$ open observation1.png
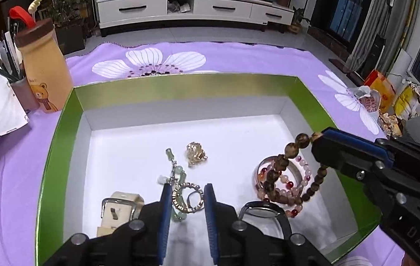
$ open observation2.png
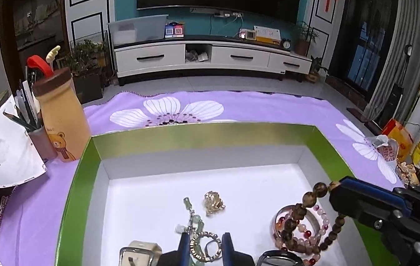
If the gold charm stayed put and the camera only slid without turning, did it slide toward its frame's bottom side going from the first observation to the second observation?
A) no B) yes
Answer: A
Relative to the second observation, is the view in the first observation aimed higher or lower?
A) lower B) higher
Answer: A
